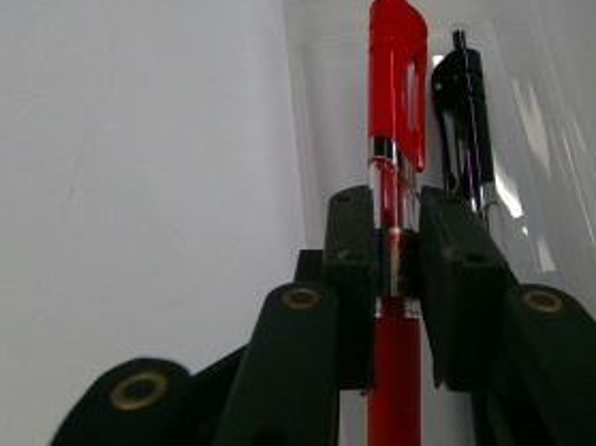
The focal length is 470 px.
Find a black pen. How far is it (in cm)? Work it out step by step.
Pixel: (466, 112)
Edge pixels: (439, 127), (488, 121)
Apparent size = √((488 - 439)² + (127 - 121)²) = 49 px
Real size ≈ 1.4 cm
Depth = focal length × real size / apparent size = 470 × 1.4 / 49 = 13.4 cm
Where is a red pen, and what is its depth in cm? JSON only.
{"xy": [398, 62], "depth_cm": 10.4}
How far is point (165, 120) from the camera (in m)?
0.150
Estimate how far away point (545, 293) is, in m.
0.069
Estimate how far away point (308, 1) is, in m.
0.161
